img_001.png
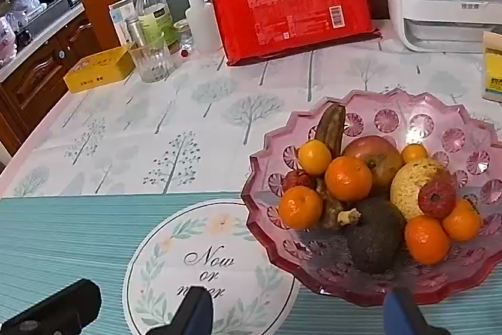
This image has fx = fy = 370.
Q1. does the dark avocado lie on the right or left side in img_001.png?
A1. right

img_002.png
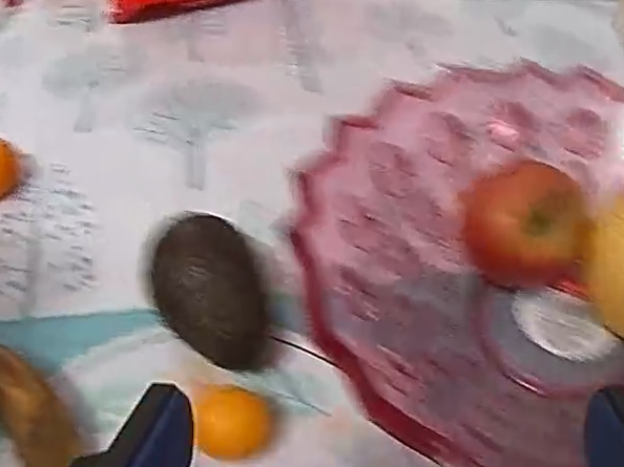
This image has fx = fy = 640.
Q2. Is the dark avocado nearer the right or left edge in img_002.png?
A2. left

